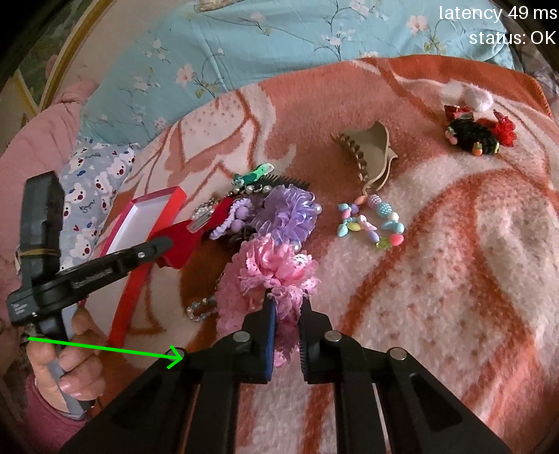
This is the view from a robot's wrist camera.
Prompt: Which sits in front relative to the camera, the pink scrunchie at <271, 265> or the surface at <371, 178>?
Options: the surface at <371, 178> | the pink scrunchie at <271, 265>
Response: the pink scrunchie at <271, 265>

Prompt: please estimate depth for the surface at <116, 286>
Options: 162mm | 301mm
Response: 301mm

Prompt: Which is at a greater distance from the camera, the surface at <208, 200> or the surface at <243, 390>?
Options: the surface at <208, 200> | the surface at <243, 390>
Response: the surface at <208, 200>

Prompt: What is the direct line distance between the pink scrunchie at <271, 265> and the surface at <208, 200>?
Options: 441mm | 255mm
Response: 255mm

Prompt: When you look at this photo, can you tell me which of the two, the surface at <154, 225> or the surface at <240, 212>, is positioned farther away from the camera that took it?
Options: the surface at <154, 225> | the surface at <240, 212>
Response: the surface at <154, 225>

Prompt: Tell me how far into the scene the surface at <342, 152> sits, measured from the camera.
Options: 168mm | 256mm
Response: 256mm

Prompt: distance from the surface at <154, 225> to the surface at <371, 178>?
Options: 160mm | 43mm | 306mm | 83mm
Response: 306mm

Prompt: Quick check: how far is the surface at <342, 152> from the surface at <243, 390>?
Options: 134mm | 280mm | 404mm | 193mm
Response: 280mm

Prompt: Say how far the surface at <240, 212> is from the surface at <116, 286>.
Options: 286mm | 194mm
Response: 286mm

